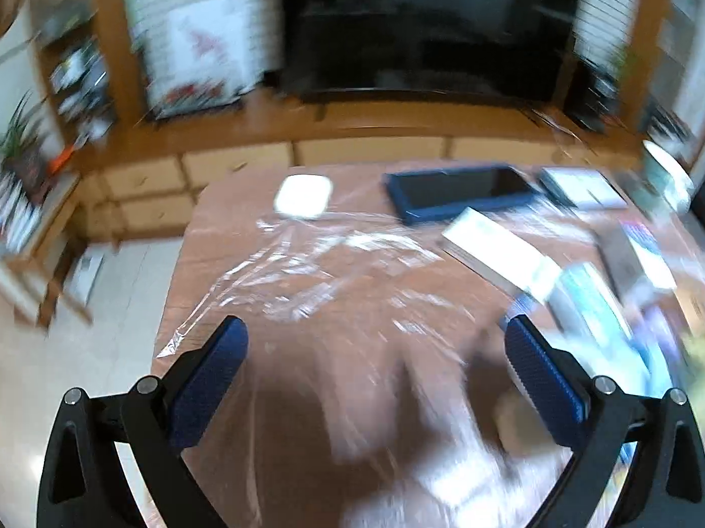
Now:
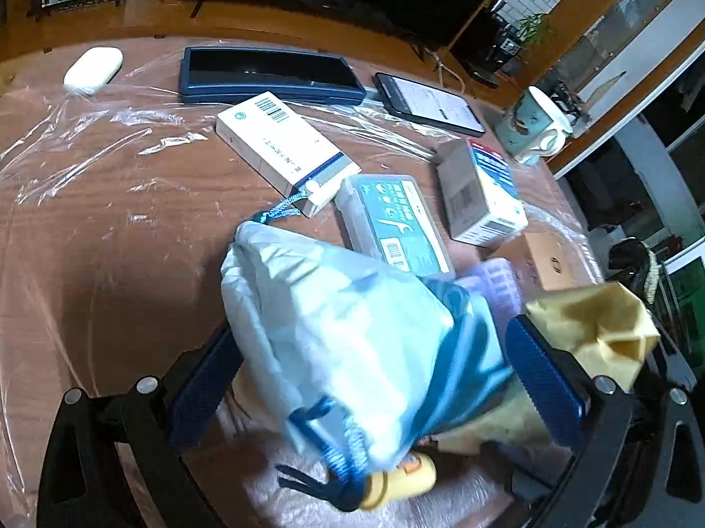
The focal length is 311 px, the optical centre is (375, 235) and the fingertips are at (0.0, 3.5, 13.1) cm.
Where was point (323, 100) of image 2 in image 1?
[510, 208]
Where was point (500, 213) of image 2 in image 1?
[658, 283]
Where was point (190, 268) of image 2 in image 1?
[459, 362]
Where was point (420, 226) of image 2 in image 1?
[607, 304]
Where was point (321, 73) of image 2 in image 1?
[499, 183]
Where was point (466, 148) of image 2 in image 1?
[621, 229]
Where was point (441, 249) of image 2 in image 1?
[623, 318]
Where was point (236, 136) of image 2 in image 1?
[468, 253]
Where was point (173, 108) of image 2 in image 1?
[399, 231]
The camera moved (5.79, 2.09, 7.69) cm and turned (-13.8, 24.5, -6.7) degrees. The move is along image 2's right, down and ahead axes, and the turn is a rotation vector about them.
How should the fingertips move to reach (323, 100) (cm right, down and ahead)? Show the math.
Same point in image 1: (510, 208)
Lens distortion: too large to triangulate
Depth by eye: about 24.3 cm
Right of the camera: about -4.5 cm
Down from the camera: about -11.4 cm
From the fingertips = (right, down, depth) - fingertips = (-4.5, -11.4, 24.3) - (0.0, 3.5, 13.1) = (-4.5, -14.9, 11.2) cm
Would the fingertips close on that exact spot? no
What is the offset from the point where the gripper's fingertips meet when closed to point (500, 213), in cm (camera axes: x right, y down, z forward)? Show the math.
Same point in image 1: (658, 283)
Lens distortion: too large to triangulate
Depth by eye: about 21.1 cm
Right of the camera: about 9.0 cm
Down from the camera: about -1.6 cm
From the fingertips = (right, down, depth) - fingertips = (9.0, -1.6, 21.1) - (0.0, 3.5, 13.1) = (9.0, -5.1, 8.0) cm
Would the fingertips close on that exact spot? no
